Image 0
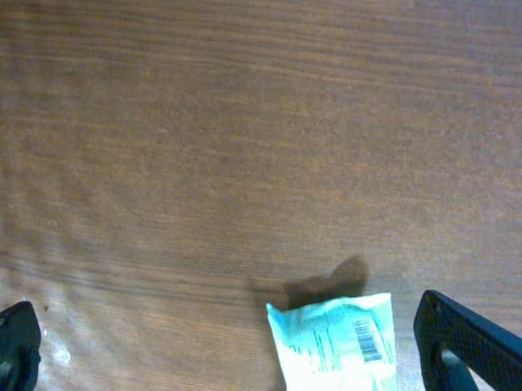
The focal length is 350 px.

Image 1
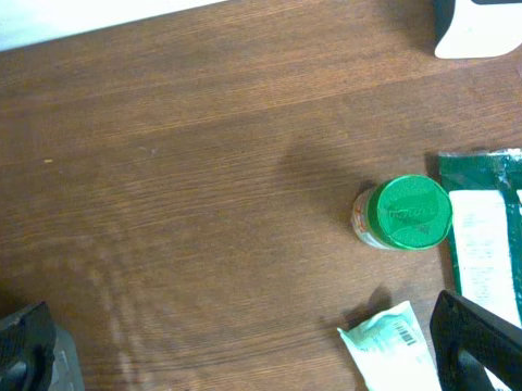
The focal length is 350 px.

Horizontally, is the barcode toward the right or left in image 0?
right

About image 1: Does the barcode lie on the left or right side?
right

